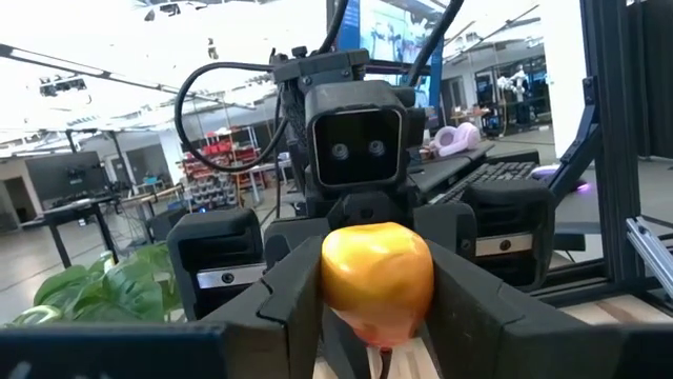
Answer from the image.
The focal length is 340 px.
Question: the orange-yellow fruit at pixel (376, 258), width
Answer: 2.8 centimetres

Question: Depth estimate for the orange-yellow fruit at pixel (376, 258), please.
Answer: 8.4 centimetres

